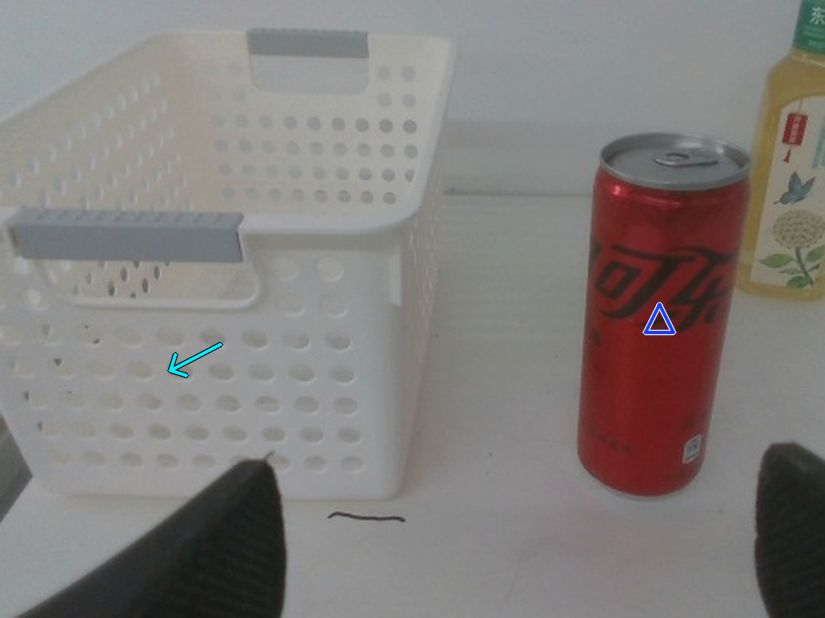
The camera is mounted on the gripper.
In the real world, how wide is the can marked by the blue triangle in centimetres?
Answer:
5.2 centimeters
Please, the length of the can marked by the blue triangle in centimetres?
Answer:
15.1 centimeters
